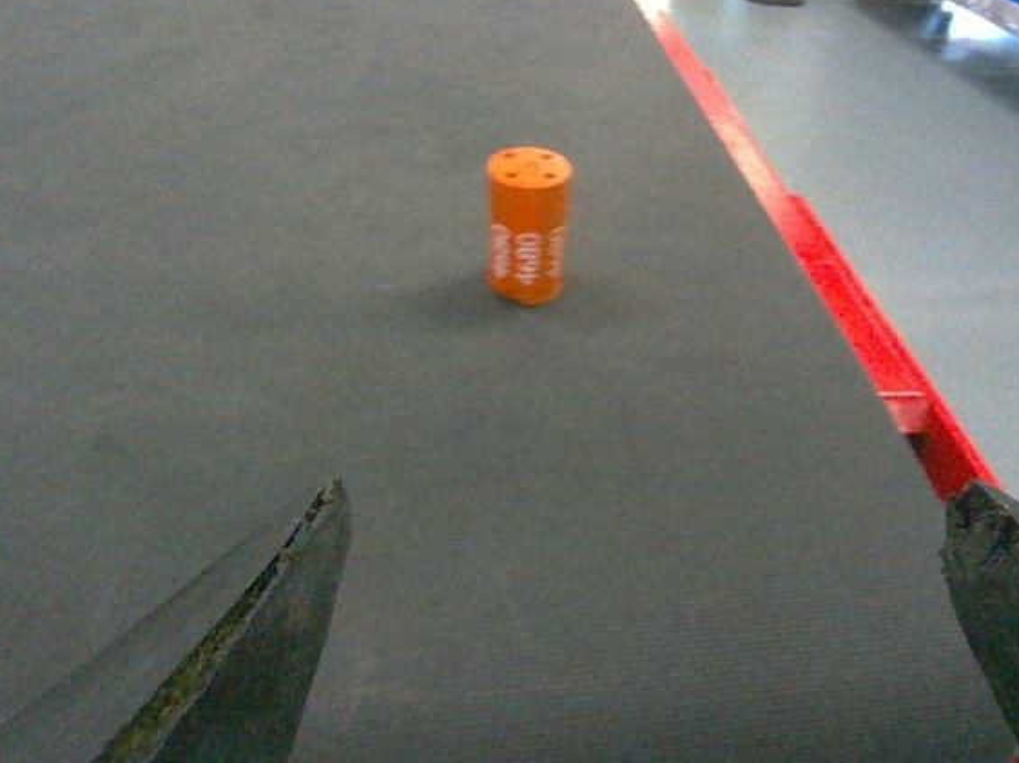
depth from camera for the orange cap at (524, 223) 15.6 in
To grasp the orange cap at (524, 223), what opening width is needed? 1.7 in
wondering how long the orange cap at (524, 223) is 3.5 in
